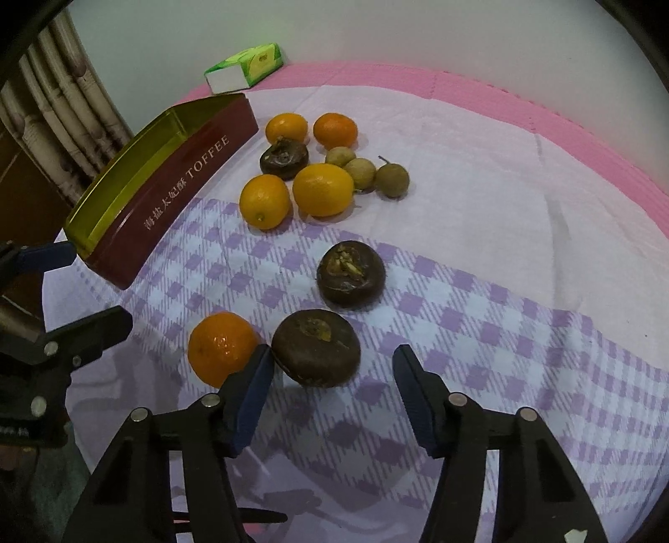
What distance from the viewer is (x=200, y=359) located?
0.354 ft

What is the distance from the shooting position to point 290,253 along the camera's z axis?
6.45 inches

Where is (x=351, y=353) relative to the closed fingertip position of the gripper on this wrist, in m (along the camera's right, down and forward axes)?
(0.006, -0.008, -0.028)

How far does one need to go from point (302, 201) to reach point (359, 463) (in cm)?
15.6

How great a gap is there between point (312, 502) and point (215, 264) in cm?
16.2

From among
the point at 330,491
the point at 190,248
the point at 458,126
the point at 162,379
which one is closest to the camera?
the point at 330,491

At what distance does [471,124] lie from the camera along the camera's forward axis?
22.2 centimetres

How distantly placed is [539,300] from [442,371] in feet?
0.277

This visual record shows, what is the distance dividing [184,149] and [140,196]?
57mm

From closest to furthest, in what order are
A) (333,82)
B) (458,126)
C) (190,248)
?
1. (190,248)
2. (458,126)
3. (333,82)

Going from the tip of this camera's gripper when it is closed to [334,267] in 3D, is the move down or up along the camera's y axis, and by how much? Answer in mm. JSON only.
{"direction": "up", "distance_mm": 45}

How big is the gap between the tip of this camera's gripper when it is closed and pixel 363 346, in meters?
0.015

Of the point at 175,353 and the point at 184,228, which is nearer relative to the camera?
the point at 175,353

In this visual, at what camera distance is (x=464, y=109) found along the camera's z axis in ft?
0.784

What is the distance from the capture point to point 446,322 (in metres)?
0.132

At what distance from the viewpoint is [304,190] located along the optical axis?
0.155m

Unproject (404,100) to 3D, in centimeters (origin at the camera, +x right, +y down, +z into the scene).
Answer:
(8.8, -22.7, 25.3)

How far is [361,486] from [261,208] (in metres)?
0.170

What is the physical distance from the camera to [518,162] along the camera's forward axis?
0.188 meters

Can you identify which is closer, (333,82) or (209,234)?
(209,234)

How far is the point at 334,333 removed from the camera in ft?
0.335

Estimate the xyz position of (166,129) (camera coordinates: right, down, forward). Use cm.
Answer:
(-24.9, -23.0, 27.4)

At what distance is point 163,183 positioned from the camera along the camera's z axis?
6.86 inches

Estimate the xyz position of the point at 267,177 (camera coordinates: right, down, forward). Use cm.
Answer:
(-4.4, -7.0, 15.8)

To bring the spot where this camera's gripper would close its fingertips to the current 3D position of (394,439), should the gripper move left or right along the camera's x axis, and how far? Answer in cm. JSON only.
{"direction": "right", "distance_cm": 2.9}

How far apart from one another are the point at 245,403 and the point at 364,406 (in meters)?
0.067

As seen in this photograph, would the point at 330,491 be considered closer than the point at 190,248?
Yes
